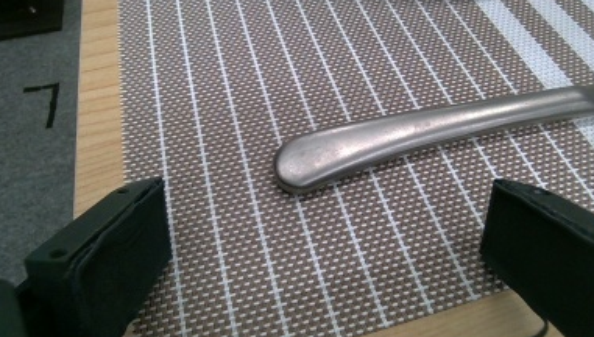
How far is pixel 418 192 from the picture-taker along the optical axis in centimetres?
10.6

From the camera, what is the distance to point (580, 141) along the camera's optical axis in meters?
0.115

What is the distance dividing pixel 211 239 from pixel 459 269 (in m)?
0.071

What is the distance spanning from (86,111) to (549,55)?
0.584ft

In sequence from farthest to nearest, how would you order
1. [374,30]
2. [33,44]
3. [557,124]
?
[33,44] → [374,30] → [557,124]

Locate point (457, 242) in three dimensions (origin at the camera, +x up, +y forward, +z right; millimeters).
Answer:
(-22, 98, 47)

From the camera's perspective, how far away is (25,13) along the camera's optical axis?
1.120m

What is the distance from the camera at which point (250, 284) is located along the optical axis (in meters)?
0.092

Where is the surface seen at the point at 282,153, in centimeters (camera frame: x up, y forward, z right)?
(0.5, 10.5, -0.4)

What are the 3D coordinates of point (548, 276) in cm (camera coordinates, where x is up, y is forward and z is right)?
(-2.2, 6.9, 5.1)

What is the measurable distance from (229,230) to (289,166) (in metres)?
0.026

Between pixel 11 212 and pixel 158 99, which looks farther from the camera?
pixel 11 212

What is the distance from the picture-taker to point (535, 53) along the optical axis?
0.135 meters

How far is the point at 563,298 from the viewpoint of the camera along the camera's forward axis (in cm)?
6.6

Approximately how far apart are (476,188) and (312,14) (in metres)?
0.095

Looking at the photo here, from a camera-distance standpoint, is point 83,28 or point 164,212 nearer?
point 164,212

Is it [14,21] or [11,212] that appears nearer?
[11,212]

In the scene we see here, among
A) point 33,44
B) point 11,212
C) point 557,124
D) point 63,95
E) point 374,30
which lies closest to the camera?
point 557,124

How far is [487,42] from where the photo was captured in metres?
0.138

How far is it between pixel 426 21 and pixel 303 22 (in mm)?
52

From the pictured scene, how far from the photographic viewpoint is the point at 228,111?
0.393 ft

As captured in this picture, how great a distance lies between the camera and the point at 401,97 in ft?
0.405

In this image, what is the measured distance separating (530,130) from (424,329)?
0.079m
